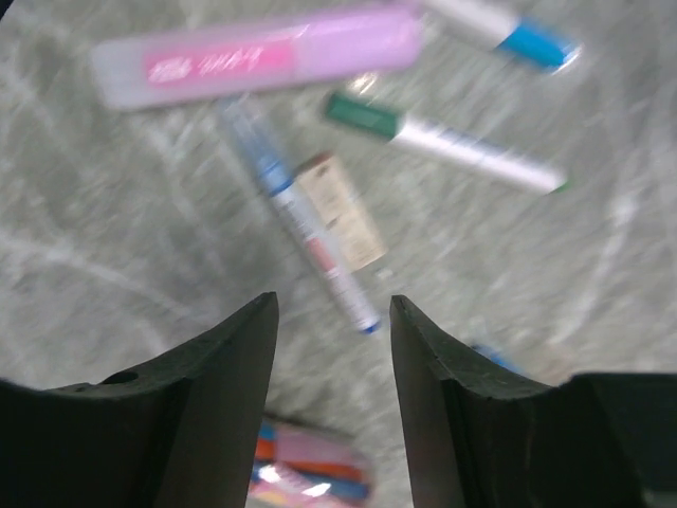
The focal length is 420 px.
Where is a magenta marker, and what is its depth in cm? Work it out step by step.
Location: (159, 69)
Opposite edges: (96, 78), (417, 34)
Size in pixels = √((417 − 96)² + (78 − 34)²) = 324 px
Real size ≈ 11.7 cm
Depth = focal length × real size / size in pixels = 420 × 11.7 / 324 = 15.2 cm
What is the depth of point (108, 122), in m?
0.164
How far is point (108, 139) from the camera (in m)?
0.167
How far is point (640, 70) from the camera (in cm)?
19.3
